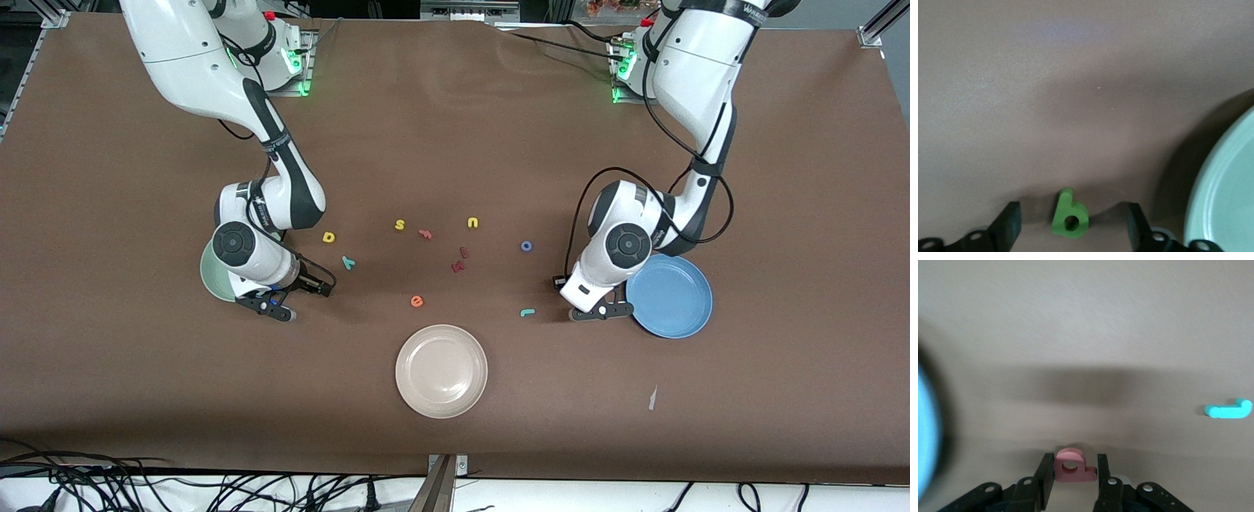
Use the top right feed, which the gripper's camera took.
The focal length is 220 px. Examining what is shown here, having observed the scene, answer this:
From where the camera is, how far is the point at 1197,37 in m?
0.133

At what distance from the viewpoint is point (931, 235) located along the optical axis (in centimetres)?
15.8

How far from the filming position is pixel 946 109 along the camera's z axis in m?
0.143

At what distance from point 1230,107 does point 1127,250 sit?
12.3 centimetres

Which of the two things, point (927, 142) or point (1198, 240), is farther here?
point (927, 142)

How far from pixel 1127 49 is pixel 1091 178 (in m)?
0.086

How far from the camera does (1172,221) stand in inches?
6.05

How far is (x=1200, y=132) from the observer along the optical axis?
0.142 m

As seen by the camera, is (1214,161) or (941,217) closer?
(1214,161)

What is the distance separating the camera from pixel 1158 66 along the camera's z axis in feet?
0.448

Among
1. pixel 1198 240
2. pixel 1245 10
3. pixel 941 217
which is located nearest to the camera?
pixel 1198 240

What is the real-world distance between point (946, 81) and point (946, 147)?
0.044 m

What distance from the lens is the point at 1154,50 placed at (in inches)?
5.31

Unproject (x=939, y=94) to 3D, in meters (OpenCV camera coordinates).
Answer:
(-0.093, -0.020, 0.141)

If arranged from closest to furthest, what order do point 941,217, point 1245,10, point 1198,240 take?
point 1198,240, point 1245,10, point 941,217

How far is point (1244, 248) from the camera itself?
0.497 ft

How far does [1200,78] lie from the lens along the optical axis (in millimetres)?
137

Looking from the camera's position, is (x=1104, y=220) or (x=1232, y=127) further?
(x=1104, y=220)

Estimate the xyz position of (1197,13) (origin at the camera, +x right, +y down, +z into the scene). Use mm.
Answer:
(67, -67, 131)

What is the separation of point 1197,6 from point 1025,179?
6.05 inches

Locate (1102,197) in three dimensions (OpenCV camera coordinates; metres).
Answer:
(0.011, 0.049, 0.152)

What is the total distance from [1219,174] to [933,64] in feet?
0.622

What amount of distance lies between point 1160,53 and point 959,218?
6.94 inches
